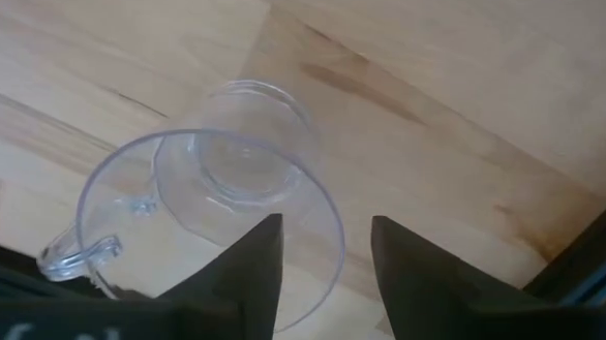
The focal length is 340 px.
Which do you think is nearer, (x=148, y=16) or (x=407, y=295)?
(x=407, y=295)

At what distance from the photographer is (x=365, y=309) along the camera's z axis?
8.78 inches

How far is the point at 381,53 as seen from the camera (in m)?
0.158

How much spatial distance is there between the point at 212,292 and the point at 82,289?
0.225 m

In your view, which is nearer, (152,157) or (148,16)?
(148,16)

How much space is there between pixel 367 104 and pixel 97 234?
0.171m

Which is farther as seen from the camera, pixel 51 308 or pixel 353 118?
pixel 353 118

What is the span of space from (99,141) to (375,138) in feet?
0.470

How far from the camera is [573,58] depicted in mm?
160

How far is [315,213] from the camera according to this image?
0.192 meters

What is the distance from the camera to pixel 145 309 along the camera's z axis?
0.035 meters

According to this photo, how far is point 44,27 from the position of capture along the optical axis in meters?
0.151

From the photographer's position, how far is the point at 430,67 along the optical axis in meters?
0.161

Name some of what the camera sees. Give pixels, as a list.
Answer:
- glass [208,202]

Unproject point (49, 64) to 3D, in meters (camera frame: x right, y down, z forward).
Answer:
(-0.120, -0.050, 0.157)

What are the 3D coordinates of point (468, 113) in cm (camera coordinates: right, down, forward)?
(8.4, -2.9, 17.0)

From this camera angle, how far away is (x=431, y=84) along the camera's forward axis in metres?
0.164

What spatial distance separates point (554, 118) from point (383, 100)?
0.295 feet
